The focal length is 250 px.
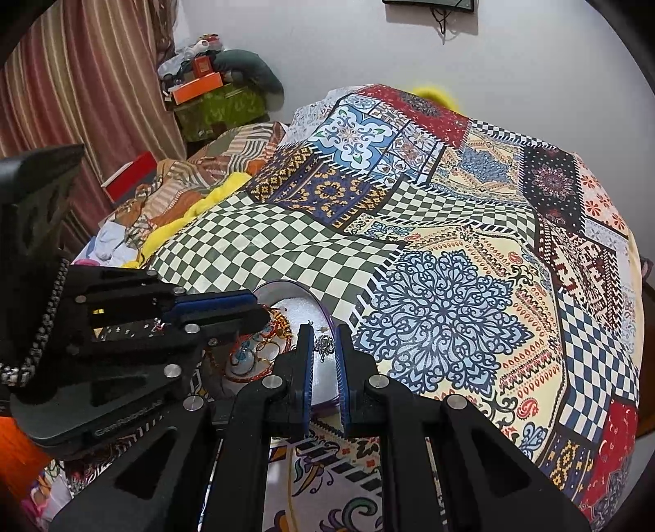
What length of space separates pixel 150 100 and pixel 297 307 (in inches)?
70.86

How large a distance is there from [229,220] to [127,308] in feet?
0.62

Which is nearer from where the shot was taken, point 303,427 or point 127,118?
point 303,427

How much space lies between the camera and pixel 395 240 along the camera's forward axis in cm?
25.0

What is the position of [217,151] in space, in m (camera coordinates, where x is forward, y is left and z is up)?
(0.879, 0.412, 0.481)

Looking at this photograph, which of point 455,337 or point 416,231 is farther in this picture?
point 416,231

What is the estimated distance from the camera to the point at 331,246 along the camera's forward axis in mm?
241

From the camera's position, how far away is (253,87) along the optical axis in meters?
1.22

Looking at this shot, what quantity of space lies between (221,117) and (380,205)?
1.32m

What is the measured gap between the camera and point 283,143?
1.468 feet

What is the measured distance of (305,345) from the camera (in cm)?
10.0

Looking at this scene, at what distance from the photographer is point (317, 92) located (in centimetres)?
119.3

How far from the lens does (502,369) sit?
0.401ft

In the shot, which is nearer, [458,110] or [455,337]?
[455,337]

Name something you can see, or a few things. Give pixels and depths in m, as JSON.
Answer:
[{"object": "round white jewelry tin", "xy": [287, 293], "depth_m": 0.190}, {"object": "patchwork-print bedspread", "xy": [450, 253], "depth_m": 0.205}]

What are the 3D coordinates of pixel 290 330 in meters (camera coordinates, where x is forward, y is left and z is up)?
(0.173, 0.020, -0.042)

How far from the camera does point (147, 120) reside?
3.780 ft

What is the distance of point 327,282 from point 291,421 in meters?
0.15
